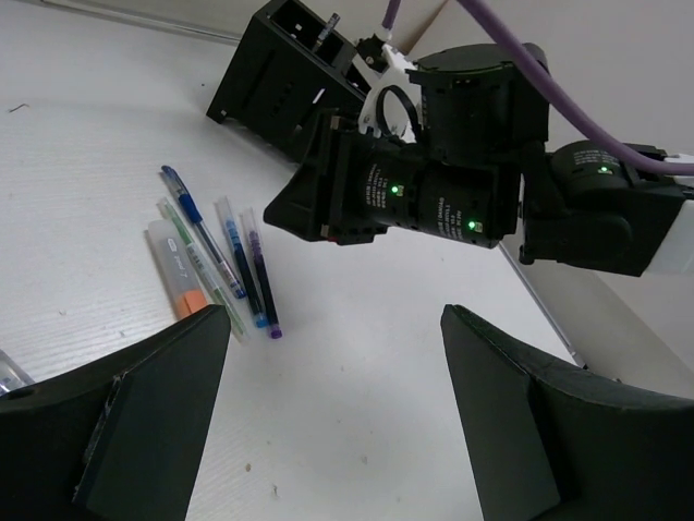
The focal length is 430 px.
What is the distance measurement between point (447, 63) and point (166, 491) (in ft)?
0.746

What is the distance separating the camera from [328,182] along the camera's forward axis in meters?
0.321

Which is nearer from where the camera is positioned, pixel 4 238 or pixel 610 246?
pixel 610 246

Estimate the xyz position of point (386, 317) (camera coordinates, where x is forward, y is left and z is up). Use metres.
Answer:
(0.480, -0.044, -0.065)

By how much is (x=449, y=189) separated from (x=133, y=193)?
0.278 meters

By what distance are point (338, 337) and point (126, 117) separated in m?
0.302

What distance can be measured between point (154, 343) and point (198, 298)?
25.4 centimetres

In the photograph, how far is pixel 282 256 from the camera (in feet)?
1.444

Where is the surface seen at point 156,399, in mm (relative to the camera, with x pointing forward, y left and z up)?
(93, 42, -31)

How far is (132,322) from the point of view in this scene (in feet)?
1.048

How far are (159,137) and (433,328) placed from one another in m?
0.370

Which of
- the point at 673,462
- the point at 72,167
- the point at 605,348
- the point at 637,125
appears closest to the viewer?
the point at 673,462

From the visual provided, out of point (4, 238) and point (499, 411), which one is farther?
point (4, 238)

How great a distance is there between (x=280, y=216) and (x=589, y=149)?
0.232 meters

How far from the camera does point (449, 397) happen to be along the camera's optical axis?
468 mm

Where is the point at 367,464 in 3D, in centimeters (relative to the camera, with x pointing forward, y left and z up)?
(36.6, -1.8, -17.8)

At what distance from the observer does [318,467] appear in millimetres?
340

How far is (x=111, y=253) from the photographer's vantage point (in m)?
0.339

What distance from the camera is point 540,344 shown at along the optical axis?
0.645m

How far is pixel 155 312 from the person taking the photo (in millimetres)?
333

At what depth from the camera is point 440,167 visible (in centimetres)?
27.6

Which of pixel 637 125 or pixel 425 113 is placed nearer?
pixel 425 113

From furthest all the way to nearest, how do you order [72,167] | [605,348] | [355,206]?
[605,348]
[72,167]
[355,206]
